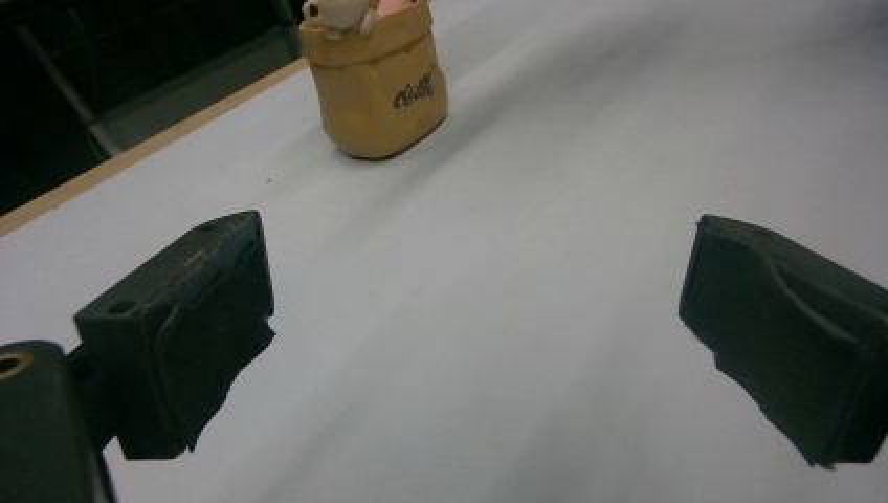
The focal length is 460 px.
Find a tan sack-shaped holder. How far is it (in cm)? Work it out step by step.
Pixel: (380, 89)
Opposite edges: (317, 85), (438, 60)
Size in the image = √((438 - 317)² + (85 - 60)²) = 124 px
Actual size ≈ 7.5 cm
Depth = focal length · actual size / size in the image = 460 · 7.5 / 124 = 27.8 cm
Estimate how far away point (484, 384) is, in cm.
16.0
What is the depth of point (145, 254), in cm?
26.3
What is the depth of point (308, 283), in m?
0.22
